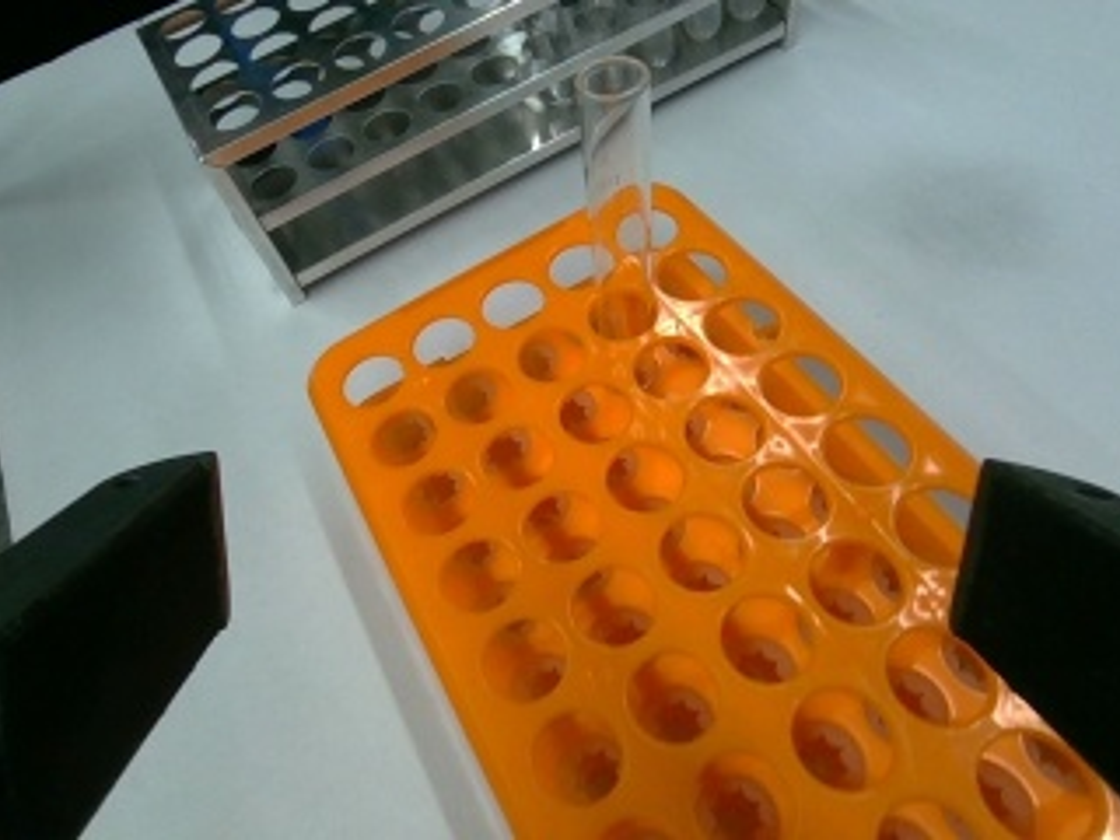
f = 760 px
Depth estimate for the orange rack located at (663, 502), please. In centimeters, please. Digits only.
18.1
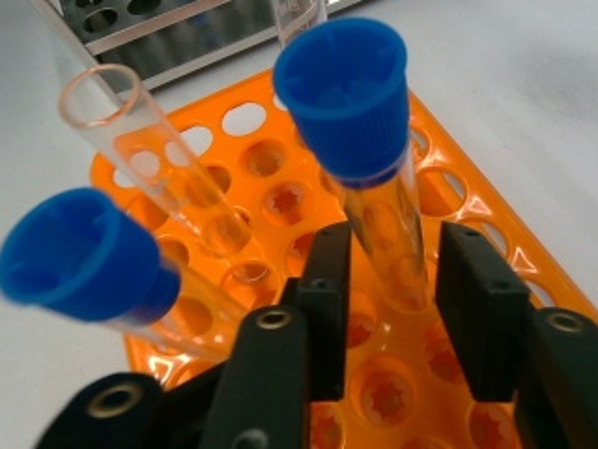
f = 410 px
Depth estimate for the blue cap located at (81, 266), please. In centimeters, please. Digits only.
5.0
